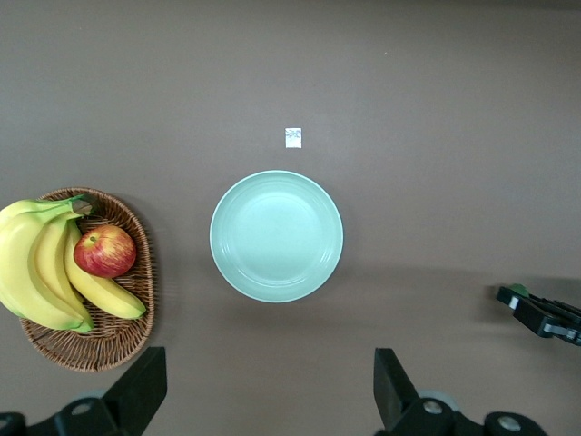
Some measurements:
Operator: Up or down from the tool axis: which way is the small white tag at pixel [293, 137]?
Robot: It's up.
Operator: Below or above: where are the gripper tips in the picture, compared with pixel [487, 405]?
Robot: In the picture, the gripper tips are above pixel [487, 405].
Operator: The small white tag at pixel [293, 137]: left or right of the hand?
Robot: I'd say right.
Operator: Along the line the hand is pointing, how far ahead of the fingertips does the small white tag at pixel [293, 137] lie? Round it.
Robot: Close to 39 centimetres.
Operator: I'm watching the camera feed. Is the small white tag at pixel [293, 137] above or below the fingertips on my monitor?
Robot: In the photo, the small white tag at pixel [293, 137] is above the fingertips.
